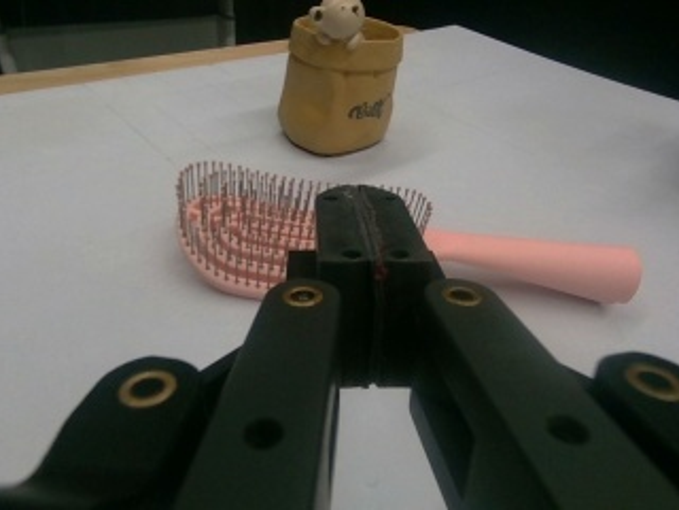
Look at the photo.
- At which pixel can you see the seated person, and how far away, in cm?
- Not in the image
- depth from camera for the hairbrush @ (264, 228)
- 23.0 cm
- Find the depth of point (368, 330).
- 8.7 cm
